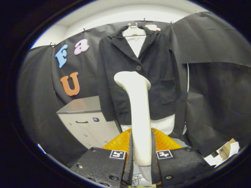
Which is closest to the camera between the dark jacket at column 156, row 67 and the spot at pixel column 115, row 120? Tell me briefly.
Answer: The nearer one is the dark jacket at column 156, row 67.
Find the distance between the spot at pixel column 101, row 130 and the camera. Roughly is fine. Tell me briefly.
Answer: 54 cm, roughly.
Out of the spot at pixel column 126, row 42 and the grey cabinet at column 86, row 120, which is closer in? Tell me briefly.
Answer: That would be the spot at pixel column 126, row 42.
